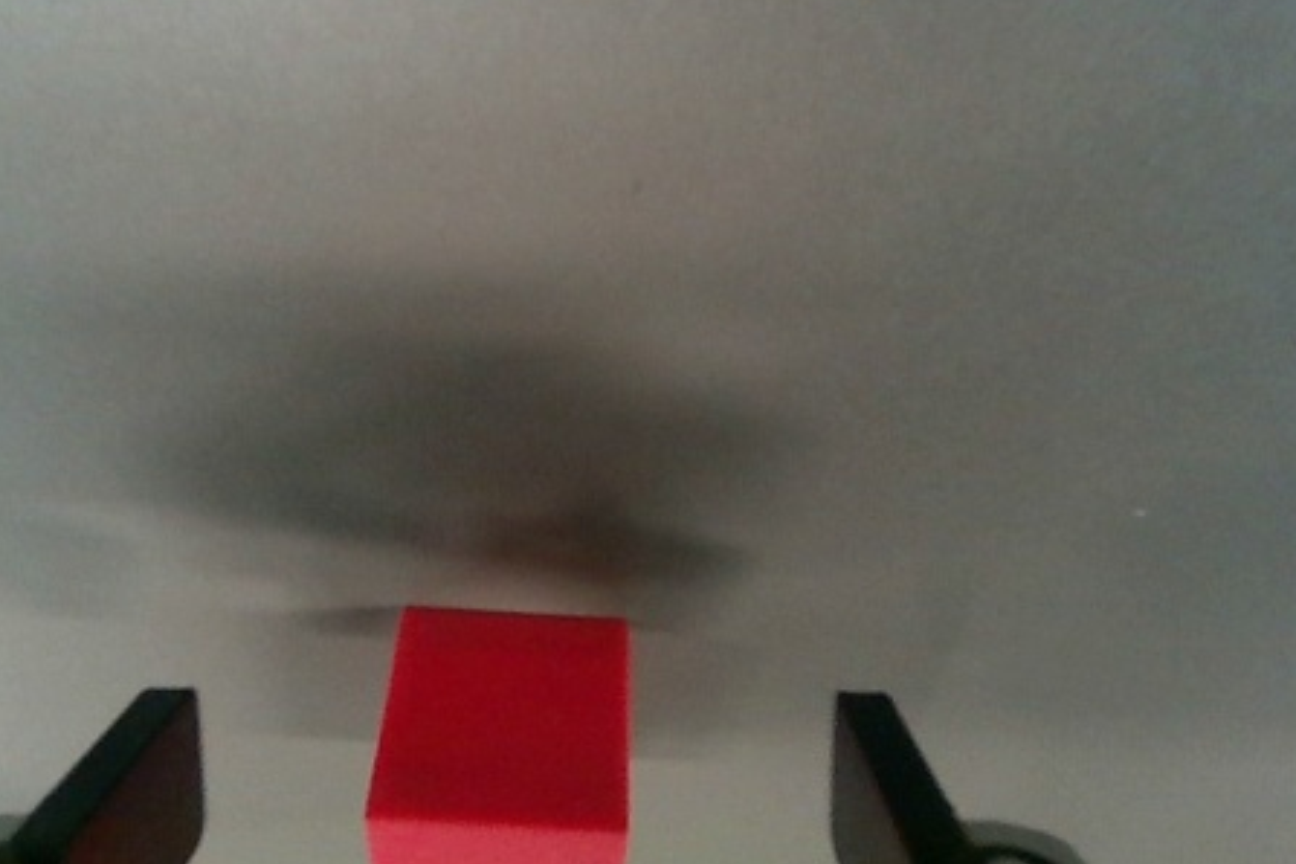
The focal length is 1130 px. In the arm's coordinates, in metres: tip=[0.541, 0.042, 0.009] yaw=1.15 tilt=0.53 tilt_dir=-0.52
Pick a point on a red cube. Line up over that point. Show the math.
Red cube: pixel (500, 784)
Going straight down, the gripper lands at: (518, 767)
Offset right in the image ≈ 0.000 m
Offset up in the image ≈ 0.019 m
Image right, in the arm's axes = (cos(yaw), sin(yaw)) = (cos(1.15), sin(1.15)) = (0.408, 0.913)
Image up, in the arm's axes = (-sin(yaw), cos(yaw)) = (-0.913, 0.408)
Move = offset right × image right + offset up × image up = 0.000 × (0.408, 0.913) + 0.019 × (-0.913, 0.408) = (-0.017, 0.008) m
Goal = tip + move = (0.541, 0.042) + (-0.017, 0.008) = (0.524, 0.050) m
Distance to move = √((-0.017)² + 0.008²) = 0.019 m
Already lined up (within 0.02 m)? 0.019 < 0.02, so yes
